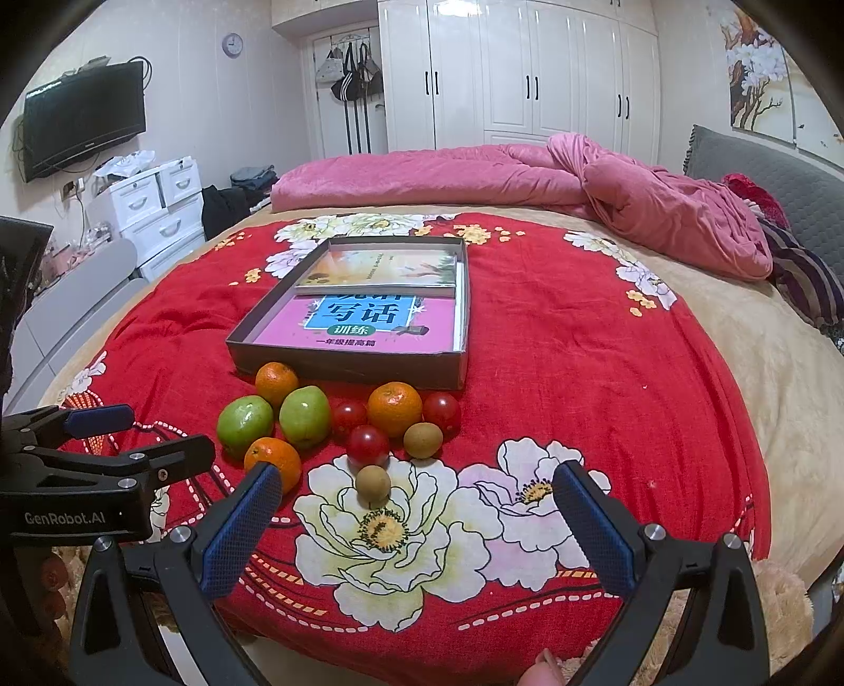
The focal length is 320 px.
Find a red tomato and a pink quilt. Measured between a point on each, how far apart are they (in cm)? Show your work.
Red tomato: pixel (441, 408), depth ≈ 23.3 cm
Pink quilt: pixel (584, 189), depth ≈ 63.4 cm
Offset across the image ≈ 61.6 cm
Depth offset = 63.4 - 23.3 = 40.1 cm
Total distance = √(offset across the image² + depth offset²) = √(61.6² + 40.1²) = 73.5 cm
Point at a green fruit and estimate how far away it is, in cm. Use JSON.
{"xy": [306, 410], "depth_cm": 22.7}
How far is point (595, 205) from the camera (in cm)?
65.3
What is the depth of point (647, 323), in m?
0.317
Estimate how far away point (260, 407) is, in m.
0.234
